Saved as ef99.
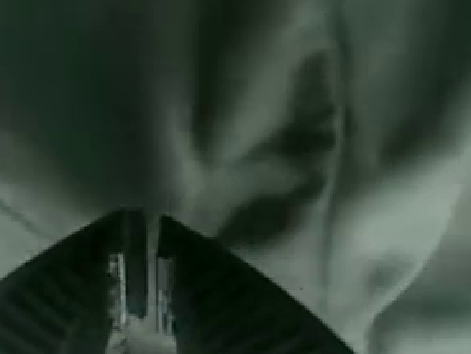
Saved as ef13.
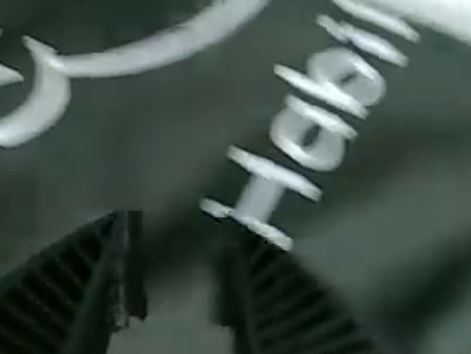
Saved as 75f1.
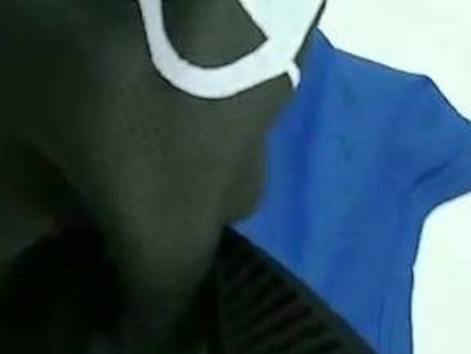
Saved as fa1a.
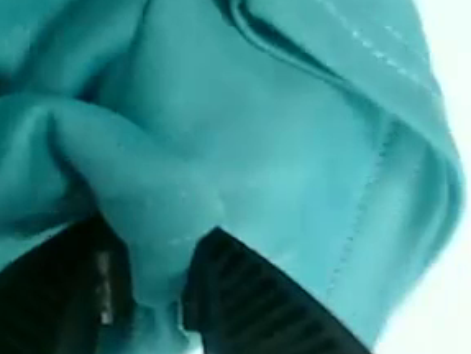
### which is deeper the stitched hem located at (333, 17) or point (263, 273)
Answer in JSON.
{"answer": "stitched hem located at (333, 17)"}

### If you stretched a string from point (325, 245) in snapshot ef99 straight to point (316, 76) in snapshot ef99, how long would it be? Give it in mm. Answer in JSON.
{"answer_mm": 33}

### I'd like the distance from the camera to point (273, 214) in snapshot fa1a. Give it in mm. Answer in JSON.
{"answer_mm": 148}

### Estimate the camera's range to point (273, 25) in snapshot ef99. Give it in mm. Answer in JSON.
{"answer_mm": 121}

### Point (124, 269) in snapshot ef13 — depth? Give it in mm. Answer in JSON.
{"answer_mm": 125}

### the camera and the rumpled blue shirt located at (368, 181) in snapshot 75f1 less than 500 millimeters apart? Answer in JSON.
{"answer": true}

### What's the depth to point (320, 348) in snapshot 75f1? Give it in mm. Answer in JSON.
{"answer_mm": 101}

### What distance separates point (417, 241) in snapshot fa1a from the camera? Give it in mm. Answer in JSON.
{"answer_mm": 169}

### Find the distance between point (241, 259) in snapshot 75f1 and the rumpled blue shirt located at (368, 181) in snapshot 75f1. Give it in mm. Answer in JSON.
{"answer_mm": 186}

